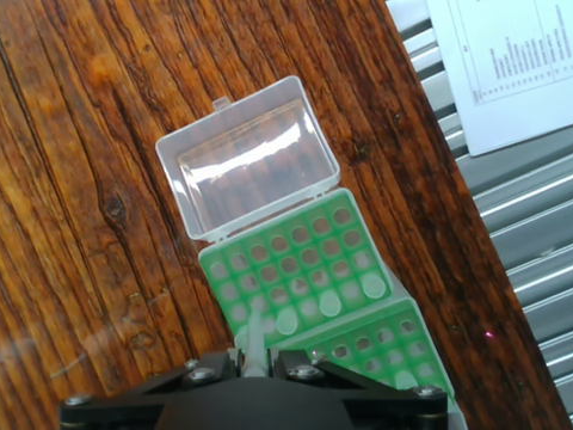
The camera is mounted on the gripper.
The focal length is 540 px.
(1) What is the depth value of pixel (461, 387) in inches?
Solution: about 21 inches
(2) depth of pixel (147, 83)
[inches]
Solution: about 20 inches
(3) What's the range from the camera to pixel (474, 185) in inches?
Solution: about 20 inches
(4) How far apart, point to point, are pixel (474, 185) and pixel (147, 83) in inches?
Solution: about 13 inches
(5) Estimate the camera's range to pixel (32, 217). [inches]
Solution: about 21 inches
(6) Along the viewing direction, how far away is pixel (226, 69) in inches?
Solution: about 20 inches
